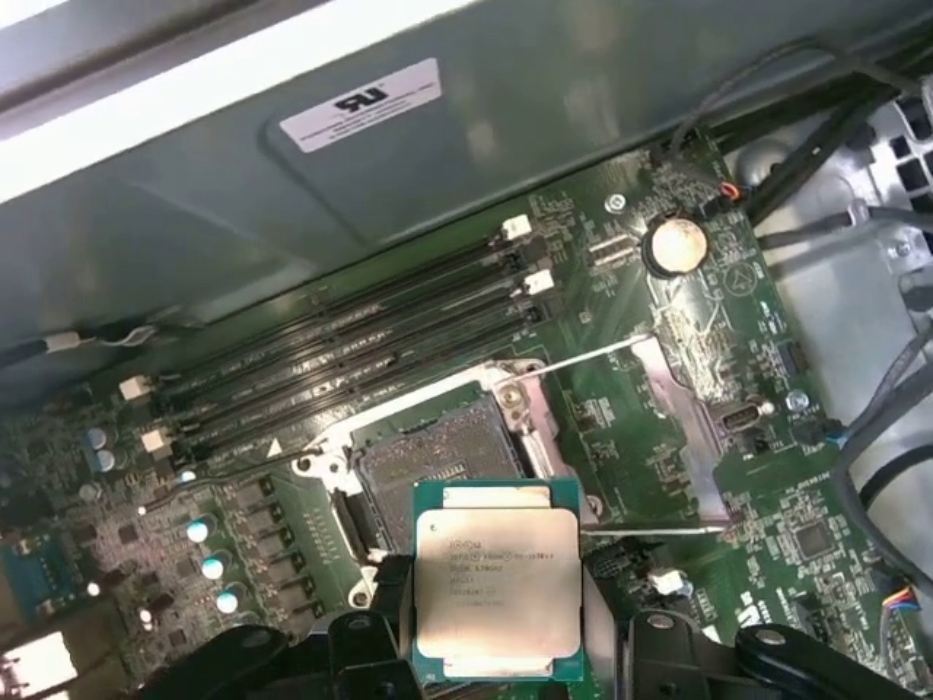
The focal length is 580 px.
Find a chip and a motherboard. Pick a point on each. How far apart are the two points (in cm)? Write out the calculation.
Chip: pixel (468, 444), depth ≈ 21.6 cm
Motherboard: pixel (591, 331), depth ≈ 21.9 cm
Gap in the image plane ≈ 6.2 cm
Depth gap = 21.9 - 21.6 = 0.3 cm
Distance = sqrt(gap in the image plane^2 + depth gap^2) = sqrt(6.2^2 + 0.3^2) = 6.2 cm
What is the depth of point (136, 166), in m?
0.099
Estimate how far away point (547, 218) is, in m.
0.219
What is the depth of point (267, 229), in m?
0.153
